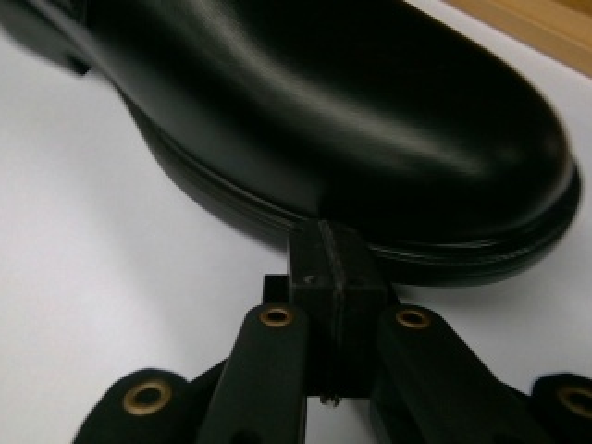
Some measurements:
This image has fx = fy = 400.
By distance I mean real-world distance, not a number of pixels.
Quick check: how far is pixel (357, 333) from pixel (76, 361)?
approx 9.3 cm

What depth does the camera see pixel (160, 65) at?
About 10.4 cm.

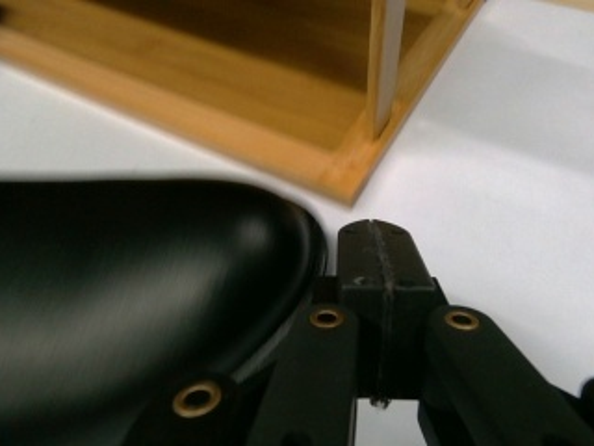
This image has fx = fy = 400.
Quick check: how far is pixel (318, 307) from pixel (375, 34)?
approx 11.7 cm

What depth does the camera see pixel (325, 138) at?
About 20.4 cm.

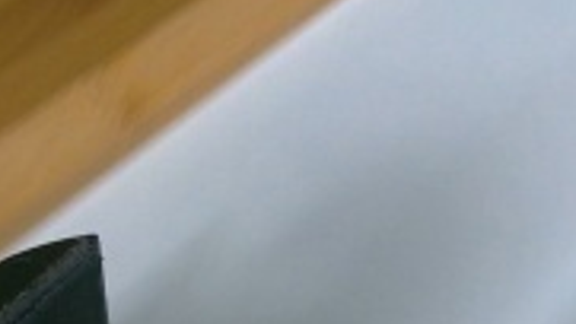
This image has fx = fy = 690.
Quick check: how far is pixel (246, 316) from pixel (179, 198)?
approx 3.4 cm

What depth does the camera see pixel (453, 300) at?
About 14.2 cm.

